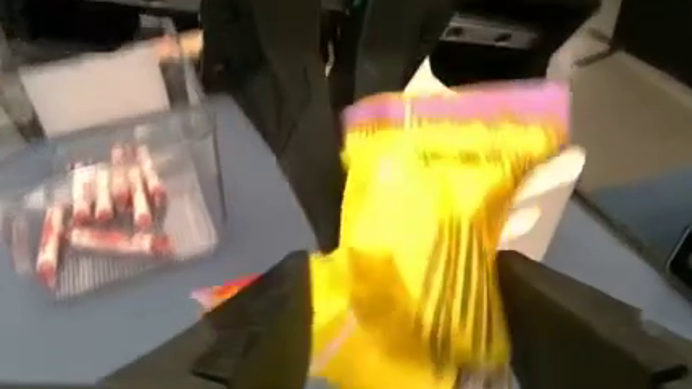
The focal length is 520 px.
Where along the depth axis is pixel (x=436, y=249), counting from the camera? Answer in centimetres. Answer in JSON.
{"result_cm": 10}
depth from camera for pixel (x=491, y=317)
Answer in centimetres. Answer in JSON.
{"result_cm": 10}
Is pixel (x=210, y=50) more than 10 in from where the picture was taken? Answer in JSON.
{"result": false}
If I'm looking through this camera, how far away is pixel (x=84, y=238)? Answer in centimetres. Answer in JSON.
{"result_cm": 34}
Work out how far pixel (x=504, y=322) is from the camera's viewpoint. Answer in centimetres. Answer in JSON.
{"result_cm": 10}
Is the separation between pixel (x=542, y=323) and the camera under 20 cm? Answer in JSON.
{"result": true}
